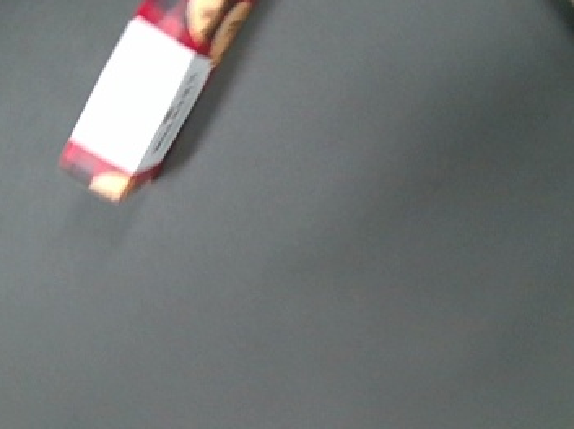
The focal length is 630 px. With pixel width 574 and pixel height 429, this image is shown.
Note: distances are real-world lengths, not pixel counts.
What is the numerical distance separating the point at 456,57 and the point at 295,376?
0.26 m

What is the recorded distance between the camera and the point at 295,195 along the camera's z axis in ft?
1.49

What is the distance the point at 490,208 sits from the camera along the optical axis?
18.27 inches

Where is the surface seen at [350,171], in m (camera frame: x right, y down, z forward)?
(0.045, -0.029, 0.454)

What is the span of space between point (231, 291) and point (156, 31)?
19.2 cm

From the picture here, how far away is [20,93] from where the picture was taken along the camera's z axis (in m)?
0.44

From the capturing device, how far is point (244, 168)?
0.45 meters

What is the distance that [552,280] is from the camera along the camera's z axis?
0.47 m

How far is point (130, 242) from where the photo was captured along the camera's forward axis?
1.489 ft

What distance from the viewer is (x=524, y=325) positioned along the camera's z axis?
1.562 ft

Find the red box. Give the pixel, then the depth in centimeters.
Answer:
(181, 33), 35.9 centimeters

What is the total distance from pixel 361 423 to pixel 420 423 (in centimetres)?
4.6

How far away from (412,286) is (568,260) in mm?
118

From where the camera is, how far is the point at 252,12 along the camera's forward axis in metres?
0.43

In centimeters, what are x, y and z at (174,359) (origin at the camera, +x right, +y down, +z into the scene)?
(-8.5, 11.1, 47.0)
